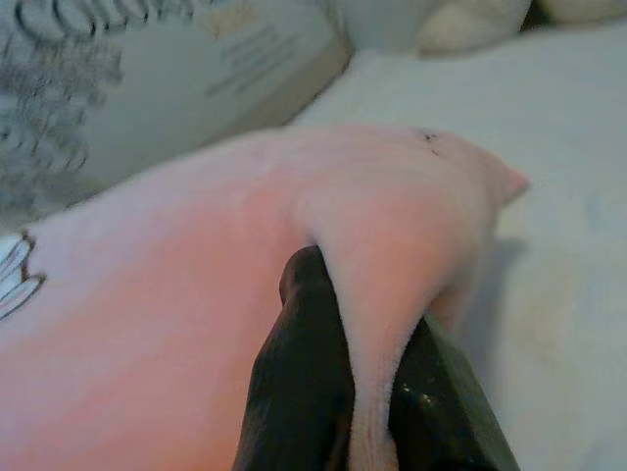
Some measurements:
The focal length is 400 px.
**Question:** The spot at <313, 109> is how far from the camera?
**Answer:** about 35.4 inches

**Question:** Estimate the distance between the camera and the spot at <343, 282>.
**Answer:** about 2.6 inches

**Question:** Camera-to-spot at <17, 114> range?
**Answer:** about 17.7 inches

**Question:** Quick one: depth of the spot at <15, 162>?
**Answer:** about 17.5 inches

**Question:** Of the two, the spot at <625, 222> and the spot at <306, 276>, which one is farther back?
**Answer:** the spot at <625, 222>

